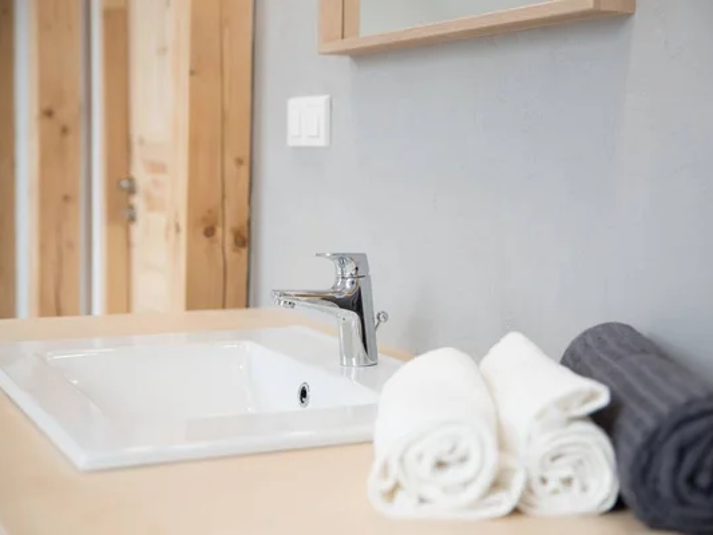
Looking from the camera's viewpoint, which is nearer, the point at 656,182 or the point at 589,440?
the point at 589,440

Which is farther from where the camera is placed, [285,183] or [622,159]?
[285,183]

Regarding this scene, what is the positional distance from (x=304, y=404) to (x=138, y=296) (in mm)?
1302

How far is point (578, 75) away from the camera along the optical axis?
114 cm

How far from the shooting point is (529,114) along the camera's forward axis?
1.22m

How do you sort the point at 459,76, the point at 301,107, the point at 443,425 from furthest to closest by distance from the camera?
the point at 301,107, the point at 459,76, the point at 443,425

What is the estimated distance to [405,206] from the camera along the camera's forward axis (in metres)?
1.48

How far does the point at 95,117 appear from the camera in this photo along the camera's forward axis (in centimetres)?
293

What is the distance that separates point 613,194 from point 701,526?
457 mm

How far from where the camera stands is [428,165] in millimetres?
1414

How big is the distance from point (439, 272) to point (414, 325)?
11 centimetres

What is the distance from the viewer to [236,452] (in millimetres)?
937

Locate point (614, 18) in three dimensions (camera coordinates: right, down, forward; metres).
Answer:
(0.28, -0.27, 1.08)

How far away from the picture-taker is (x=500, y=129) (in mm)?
1267

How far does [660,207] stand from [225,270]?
110cm

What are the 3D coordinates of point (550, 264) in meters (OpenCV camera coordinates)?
(0.23, 0.00, 1.20)

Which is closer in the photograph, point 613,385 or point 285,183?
point 613,385

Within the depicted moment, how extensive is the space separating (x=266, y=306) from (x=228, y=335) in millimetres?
404

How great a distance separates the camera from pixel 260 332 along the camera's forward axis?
157 cm

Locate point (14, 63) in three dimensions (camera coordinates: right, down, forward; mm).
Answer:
(-1194, -711, 3501)

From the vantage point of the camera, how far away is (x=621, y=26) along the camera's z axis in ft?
3.54

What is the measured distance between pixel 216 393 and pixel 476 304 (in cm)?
41

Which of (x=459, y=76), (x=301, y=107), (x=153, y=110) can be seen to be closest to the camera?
(x=459, y=76)
